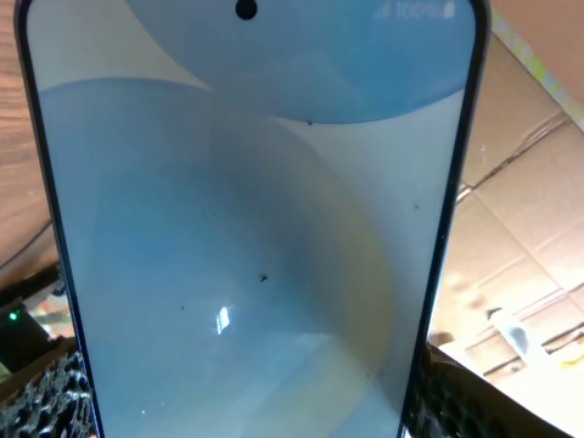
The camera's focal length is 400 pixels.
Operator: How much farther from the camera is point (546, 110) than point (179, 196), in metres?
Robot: 0.745
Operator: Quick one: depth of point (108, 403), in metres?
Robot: 0.089
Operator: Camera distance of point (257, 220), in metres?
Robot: 0.076
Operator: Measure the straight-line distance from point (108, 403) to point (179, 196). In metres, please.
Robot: 0.055
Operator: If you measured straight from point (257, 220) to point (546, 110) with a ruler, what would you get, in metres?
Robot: 0.922
